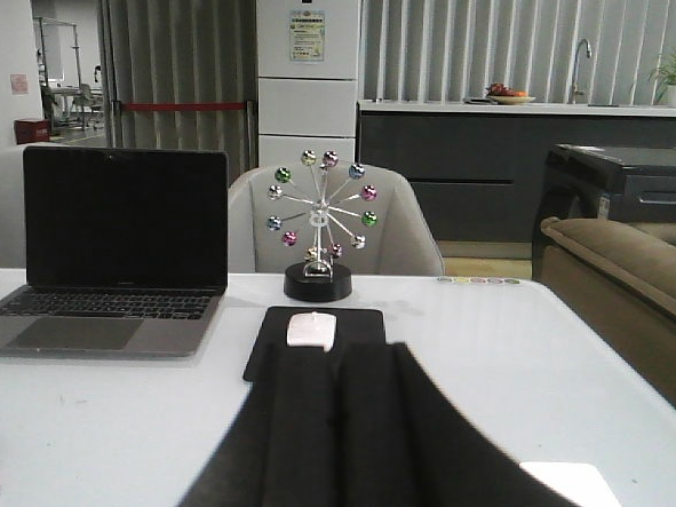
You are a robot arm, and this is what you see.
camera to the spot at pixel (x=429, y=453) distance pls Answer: Somewhere near 8.3 centimeters.
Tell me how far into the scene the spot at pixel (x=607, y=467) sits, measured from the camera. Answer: That's 49.9 centimeters.
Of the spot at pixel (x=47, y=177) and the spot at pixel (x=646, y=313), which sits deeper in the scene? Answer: The spot at pixel (x=646, y=313) is the farther one.
